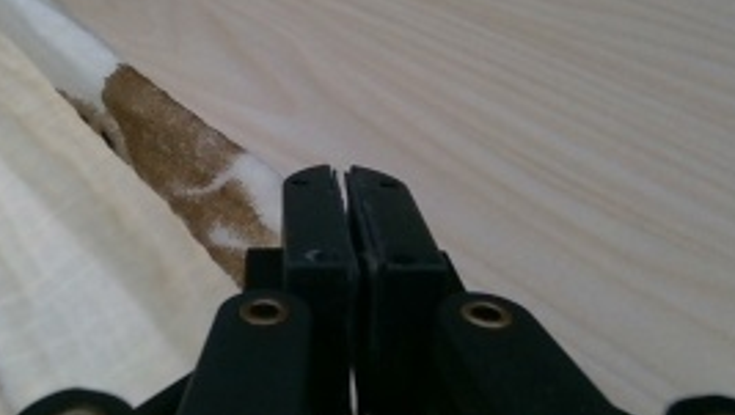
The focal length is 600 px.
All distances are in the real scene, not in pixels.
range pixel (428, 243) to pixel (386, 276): 0.009 m.
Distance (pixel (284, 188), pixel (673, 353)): 0.120 m.
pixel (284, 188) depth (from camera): 0.095 m.
